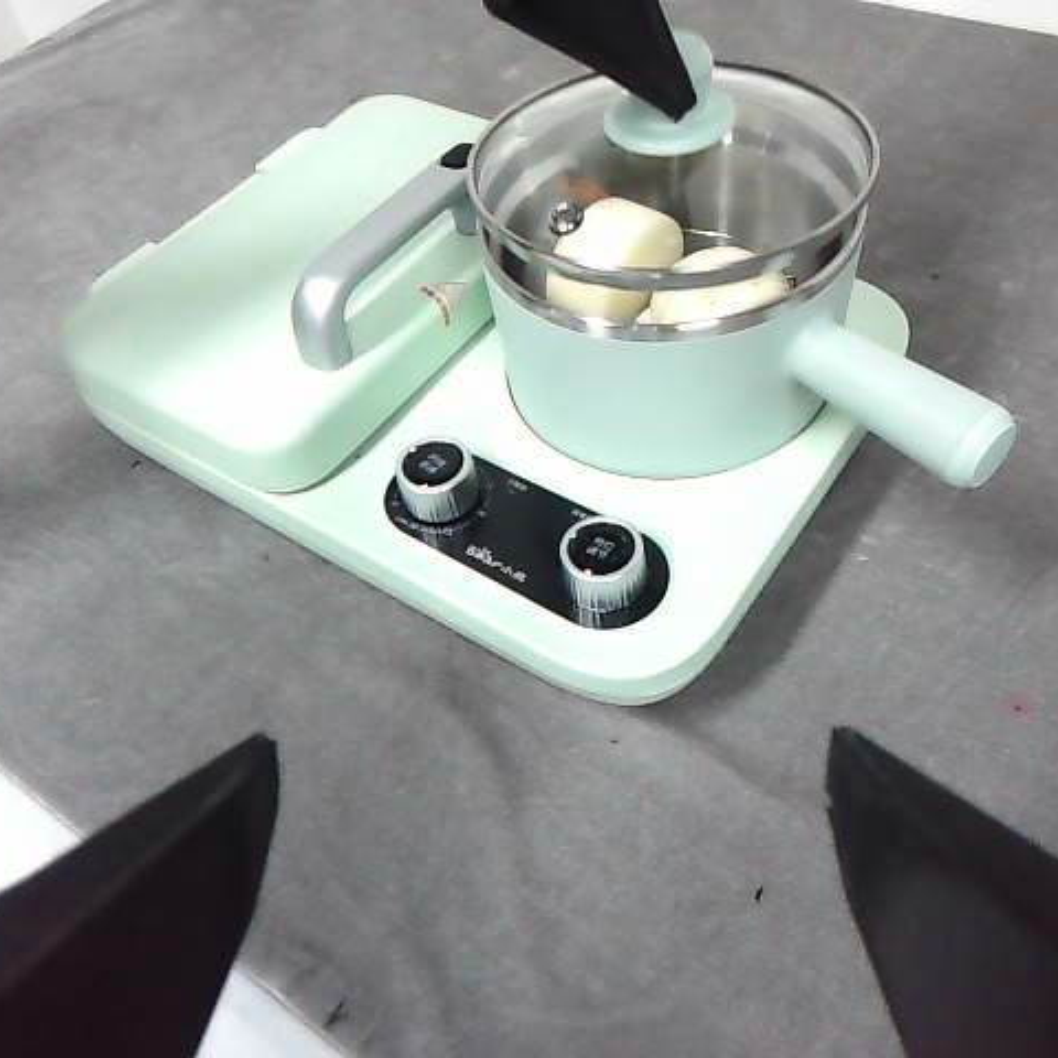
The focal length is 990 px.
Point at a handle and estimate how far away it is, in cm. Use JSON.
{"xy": [922, 413], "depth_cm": 35.0}
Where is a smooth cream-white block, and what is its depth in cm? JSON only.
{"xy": [624, 232], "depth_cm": 38.2}
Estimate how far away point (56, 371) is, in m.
0.594
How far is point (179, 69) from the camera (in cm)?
81.5
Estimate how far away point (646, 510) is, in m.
0.416
